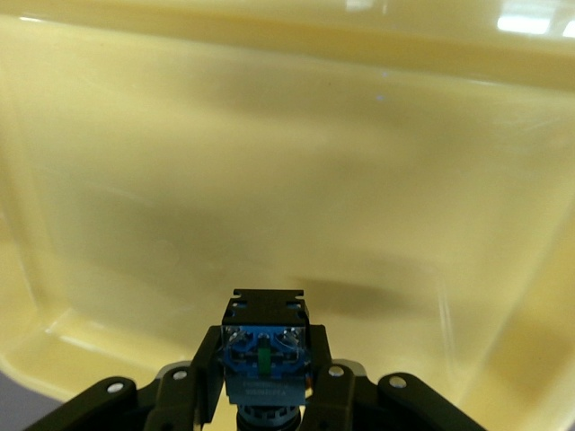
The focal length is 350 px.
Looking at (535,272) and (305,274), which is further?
(305,274)

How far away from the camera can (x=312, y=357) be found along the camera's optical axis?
0.426 feet

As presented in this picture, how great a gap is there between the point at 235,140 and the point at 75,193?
104mm

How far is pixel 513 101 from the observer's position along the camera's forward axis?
116 millimetres

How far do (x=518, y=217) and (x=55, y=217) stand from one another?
0.237m

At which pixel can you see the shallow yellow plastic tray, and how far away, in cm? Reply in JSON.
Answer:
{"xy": [287, 162], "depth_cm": 14.9}

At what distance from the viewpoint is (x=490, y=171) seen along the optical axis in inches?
5.03

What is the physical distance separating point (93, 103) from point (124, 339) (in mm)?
159

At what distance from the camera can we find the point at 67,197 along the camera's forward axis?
193mm

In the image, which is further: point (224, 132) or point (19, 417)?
point (19, 417)

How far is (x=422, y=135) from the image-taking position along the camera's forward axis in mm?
129

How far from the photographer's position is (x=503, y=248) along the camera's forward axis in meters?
0.140

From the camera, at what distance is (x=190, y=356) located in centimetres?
22.6

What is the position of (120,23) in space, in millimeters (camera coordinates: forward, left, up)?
(139, 68, 78)

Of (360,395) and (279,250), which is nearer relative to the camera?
(360,395)

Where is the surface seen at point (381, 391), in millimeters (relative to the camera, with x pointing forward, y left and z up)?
(107, -28, -54)

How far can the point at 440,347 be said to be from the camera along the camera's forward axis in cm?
17.0

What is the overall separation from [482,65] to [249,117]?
0.282ft
